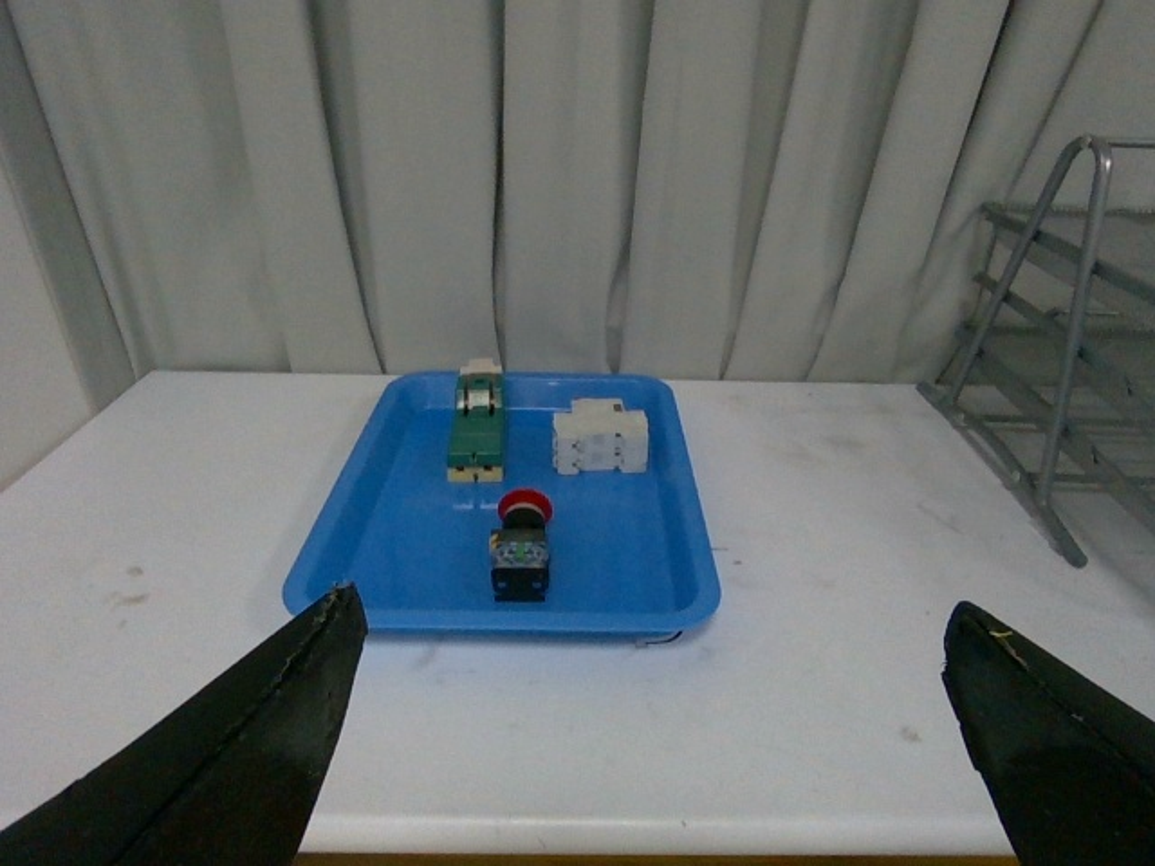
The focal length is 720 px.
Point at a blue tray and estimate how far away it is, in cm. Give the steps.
Pixel: (399, 531)
Opposite edges: (329, 499), (699, 508)
Size in the image = sqrt((699 - 329)^2 + (508 - 499)^2) = 370 px
Actual size: about 26.4 cm
Distance = focal length * actual size / size in the image = 720 * 26.4 / 370 = 51.4 cm
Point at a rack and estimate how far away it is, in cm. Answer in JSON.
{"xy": [1076, 423], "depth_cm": 57.5}
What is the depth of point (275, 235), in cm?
65.2
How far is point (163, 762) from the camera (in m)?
0.07
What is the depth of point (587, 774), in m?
0.37
